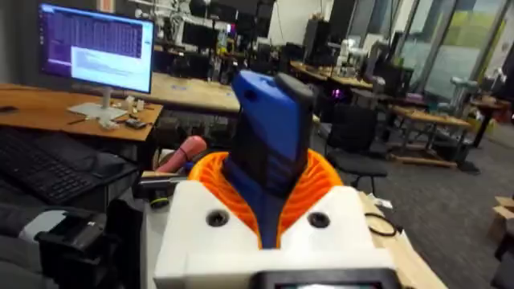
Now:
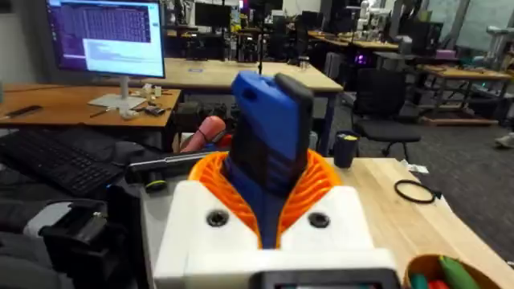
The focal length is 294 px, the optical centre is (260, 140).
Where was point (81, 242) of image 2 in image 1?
[75, 248]
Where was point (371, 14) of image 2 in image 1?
[350, 53]
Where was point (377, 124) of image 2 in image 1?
[348, 156]
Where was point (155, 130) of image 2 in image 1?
[132, 143]
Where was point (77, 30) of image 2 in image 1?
[67, 37]
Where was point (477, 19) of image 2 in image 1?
[443, 70]
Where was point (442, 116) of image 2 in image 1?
[408, 154]
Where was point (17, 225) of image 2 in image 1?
[13, 229]
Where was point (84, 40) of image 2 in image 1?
[73, 48]
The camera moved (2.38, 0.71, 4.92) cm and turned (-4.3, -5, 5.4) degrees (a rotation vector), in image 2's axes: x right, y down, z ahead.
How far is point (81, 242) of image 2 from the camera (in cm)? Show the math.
Match in image 1: (75, 248)
Lens distortion: small
With the camera's turn undone = (75, 248) rotated by (4.3, 5, -5.4) degrees = (122, 234)
Shift in x = 122 − 81 = 41 px
Pixels from centre = 122 − 260 = -138 px
Depth = (focal length × move right − pixels from centre × move ahead) / shift = (294 × 2.38 − (-138) × 4.92) / 41 = (699.72 − (-678.96)) / 41 = 1378.68 / 41 = 33.6 cm
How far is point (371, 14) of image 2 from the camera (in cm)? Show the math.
Match in image 1: (350, 53)
Lens distortion: small
With the camera's turn undone = (350, 53) rotated by (4.3, 5, -5.4) degrees = (371, 15)
Shift in y = 15 − 14 = 1 px, too small to triangulate
Depth ≈ 539.3 cm
